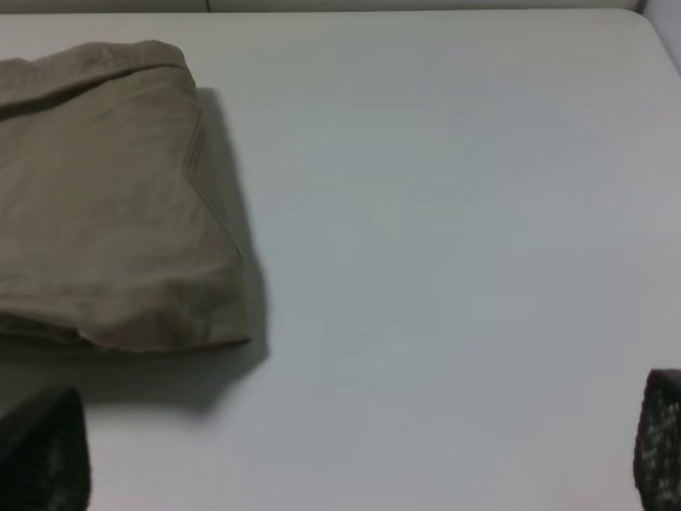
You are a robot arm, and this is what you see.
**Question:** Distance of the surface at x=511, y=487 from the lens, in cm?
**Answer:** 38.8 centimeters

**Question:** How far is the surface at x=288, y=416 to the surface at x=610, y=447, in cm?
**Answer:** 17.8 centimeters

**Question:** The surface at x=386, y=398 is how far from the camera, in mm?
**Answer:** 419 millimeters

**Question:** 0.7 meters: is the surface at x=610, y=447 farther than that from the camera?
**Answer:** no

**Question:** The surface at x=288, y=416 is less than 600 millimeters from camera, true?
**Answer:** yes

